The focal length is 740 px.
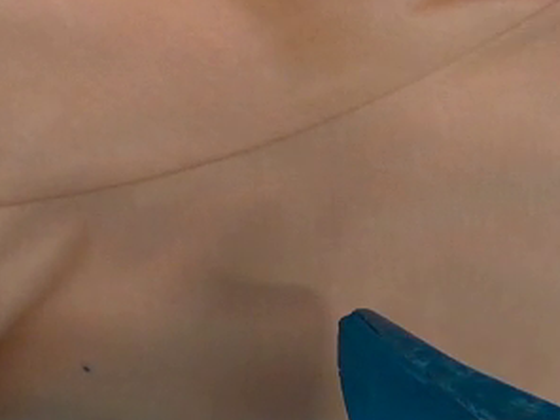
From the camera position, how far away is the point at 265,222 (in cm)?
15.7

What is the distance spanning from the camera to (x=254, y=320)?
159mm

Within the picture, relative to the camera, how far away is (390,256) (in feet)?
0.53

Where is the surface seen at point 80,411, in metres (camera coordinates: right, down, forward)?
(-0.044, 0.044, 0.156)

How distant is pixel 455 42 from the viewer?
15.2 centimetres

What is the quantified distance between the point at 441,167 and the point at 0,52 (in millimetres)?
94

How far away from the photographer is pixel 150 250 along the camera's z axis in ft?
0.51

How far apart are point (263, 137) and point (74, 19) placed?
46 millimetres

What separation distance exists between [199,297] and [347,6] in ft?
0.21

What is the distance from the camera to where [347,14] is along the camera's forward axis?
0.15m

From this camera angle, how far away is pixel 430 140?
15.8cm

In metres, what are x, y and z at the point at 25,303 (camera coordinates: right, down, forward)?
(-0.054, 0.020, 0.152)

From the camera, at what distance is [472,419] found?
9.1cm

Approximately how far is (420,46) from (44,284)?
90mm

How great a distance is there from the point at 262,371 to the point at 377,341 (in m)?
0.04

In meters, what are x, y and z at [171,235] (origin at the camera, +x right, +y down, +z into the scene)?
(-0.023, 0.005, 0.154)

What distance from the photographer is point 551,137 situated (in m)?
0.16
